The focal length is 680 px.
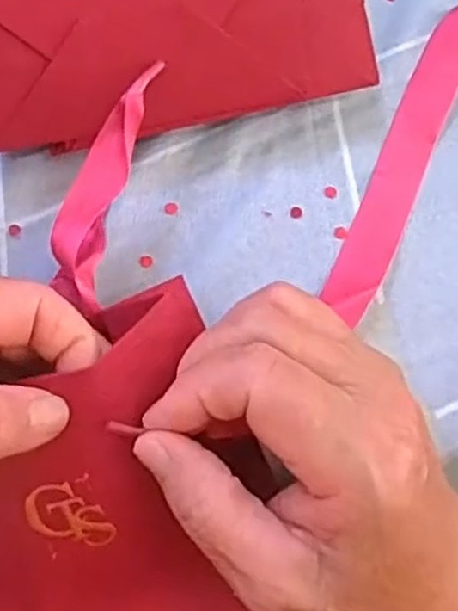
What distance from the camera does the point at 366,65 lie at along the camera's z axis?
29.0 centimetres

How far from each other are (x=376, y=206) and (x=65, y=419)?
6.59 inches

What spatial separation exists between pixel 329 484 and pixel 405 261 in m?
0.136

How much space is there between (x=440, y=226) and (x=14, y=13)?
0.203 m

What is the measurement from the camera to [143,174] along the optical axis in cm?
29.3

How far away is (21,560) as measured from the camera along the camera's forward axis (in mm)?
259

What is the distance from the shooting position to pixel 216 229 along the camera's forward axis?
0.971 feet

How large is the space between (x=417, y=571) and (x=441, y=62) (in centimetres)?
21.9

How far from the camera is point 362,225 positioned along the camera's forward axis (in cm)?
30.5

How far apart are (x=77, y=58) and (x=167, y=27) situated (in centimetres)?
3.9

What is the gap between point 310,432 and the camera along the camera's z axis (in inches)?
7.78

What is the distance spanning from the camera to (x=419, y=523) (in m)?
0.211

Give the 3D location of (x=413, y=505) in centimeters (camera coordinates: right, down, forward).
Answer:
(4.9, 5.2, 20.6)

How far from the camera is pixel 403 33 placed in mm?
322

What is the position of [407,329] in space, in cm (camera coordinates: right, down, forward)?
(7.3, 0.7, 30.2)

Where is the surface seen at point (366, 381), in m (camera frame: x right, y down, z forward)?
(0.040, 0.021, 0.216)

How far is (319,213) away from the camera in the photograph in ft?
0.996

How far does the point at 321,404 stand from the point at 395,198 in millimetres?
141
